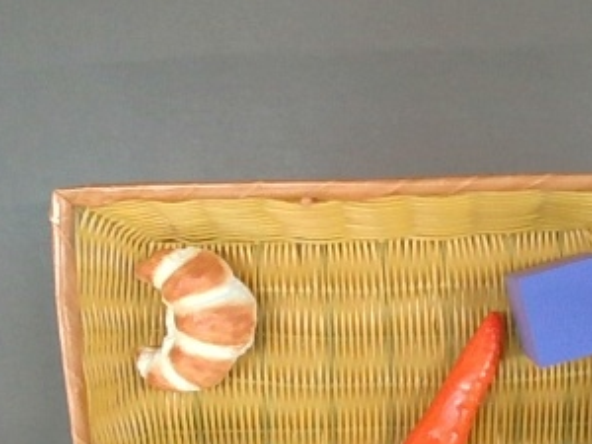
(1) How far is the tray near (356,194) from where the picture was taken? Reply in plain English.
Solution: The tray near (356,194) has a depth from the camera of 49.3 centimeters.
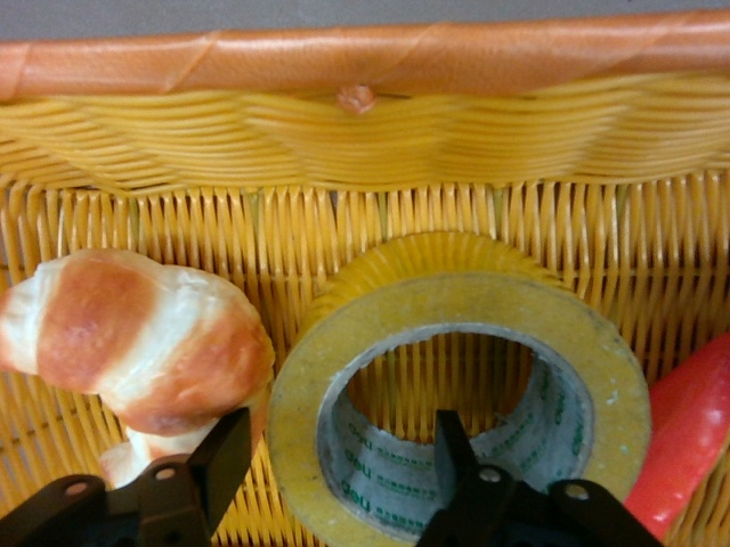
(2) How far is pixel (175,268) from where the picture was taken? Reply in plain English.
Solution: Pixel (175,268) has a depth from the camera of 14.1 centimeters.
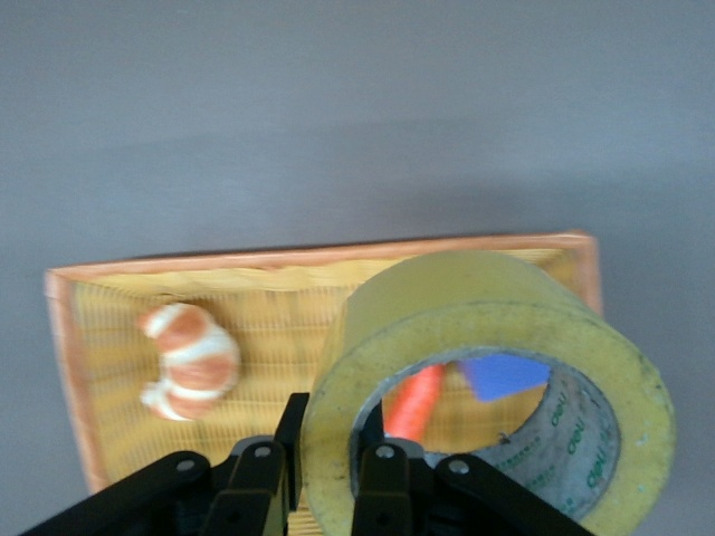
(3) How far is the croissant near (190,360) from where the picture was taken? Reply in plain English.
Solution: The croissant near (190,360) has a depth from the camera of 33.0 centimeters.
